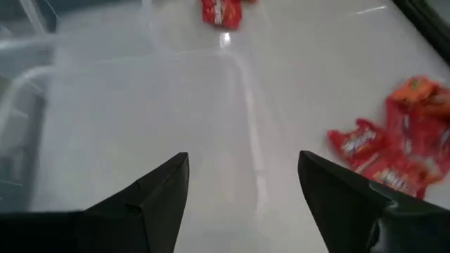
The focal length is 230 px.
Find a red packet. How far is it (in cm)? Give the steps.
Position in the image: (222, 10)
Edge pixels: (202, 14), (241, 14)
Size in the image = 241 - 202 = 39 px
Real size: about 8.1 cm
Distance = focal length * real size / size in the image = 230 * 8.1 / 39 = 47.8 cm
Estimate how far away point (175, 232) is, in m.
0.086
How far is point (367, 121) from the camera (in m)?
0.327
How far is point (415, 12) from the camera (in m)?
0.453
